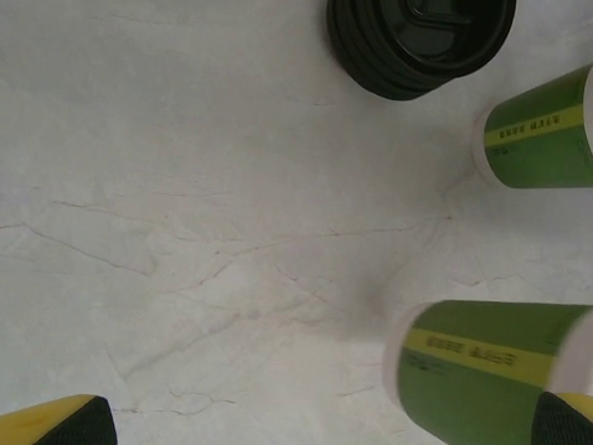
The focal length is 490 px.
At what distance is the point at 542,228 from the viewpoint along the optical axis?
1.285 feet

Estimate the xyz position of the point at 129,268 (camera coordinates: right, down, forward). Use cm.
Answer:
(-8.2, 2.3, 24.5)

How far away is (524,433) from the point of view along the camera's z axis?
0.515ft

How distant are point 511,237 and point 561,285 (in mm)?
74

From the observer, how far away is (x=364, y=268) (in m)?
0.308

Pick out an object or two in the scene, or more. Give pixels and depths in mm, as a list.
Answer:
- black lids (422, 11): 272 mm

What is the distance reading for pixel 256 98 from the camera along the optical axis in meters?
0.282

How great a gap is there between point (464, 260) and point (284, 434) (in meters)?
0.175

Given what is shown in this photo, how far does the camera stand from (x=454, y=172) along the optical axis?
13.77 inches

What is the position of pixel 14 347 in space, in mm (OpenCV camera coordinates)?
(-126, 56, 220)

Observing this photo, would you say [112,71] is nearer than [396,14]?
Yes

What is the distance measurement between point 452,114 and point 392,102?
0.055m

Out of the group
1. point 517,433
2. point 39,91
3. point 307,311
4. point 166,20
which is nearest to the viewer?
point 517,433

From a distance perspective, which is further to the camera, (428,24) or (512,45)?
(512,45)

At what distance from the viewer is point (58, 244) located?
0.758 ft

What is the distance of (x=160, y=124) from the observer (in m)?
0.256

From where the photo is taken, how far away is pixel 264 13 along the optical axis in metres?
0.288

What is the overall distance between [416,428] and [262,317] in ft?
0.453
